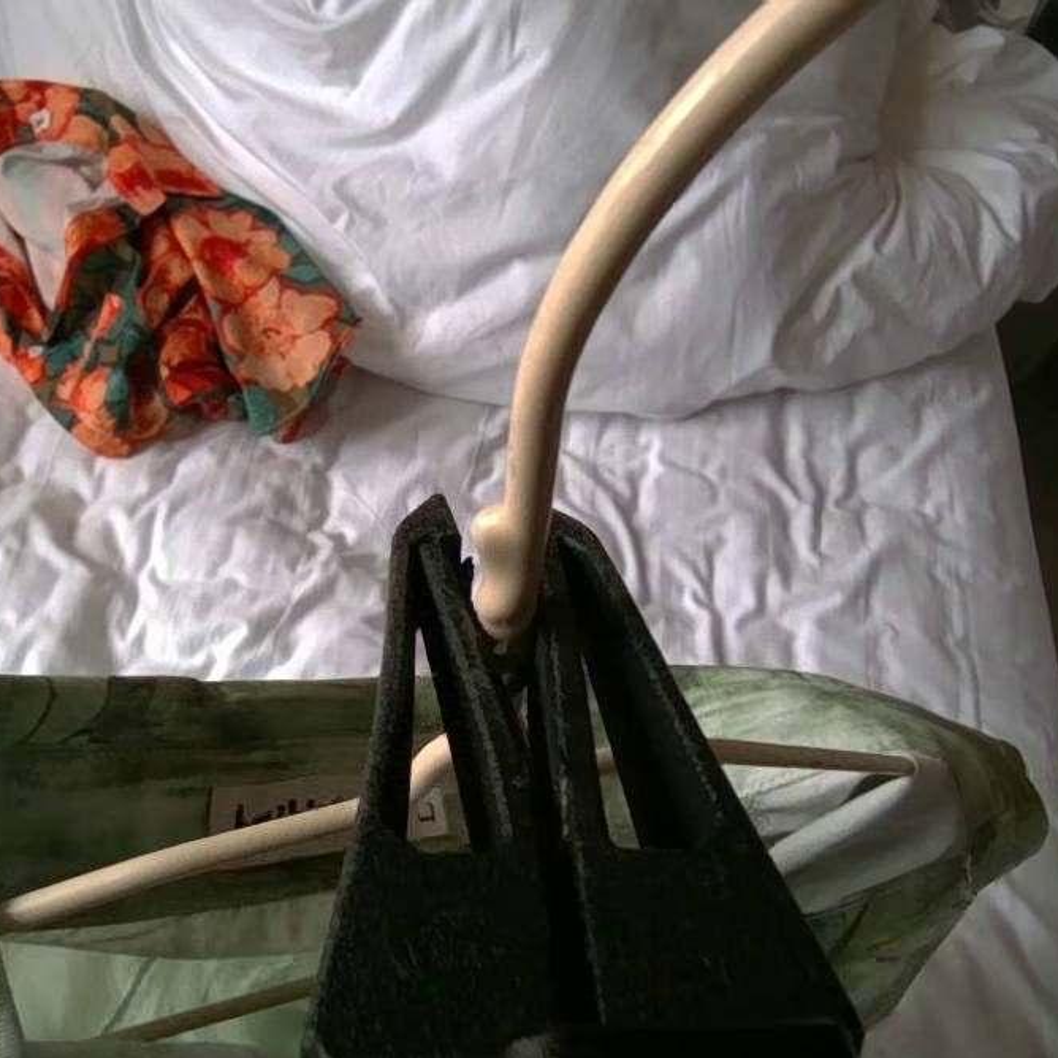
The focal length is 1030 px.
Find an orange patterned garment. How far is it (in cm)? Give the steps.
Position in the image: (135, 282)
Edges: (34, 390), (200, 172)
Size in the image = sqrt((200 - 34)^2 + (390 - 172)^2) = 274 px
Real size: about 22.5 cm
Distance = focal length * real size / size in the image = 1030 * 22.5 / 274 = 84.6 cm
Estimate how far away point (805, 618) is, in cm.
78.6
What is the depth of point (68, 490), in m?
0.803
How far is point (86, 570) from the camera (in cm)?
76.6
